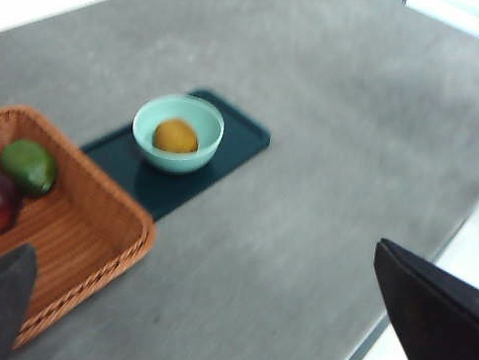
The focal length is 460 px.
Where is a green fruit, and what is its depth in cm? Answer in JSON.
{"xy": [25, 161], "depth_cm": 53.6}
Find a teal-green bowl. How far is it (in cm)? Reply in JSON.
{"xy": [194, 110], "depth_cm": 66.7}
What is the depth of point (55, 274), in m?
0.49
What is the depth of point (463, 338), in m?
0.09
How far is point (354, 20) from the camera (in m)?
1.00
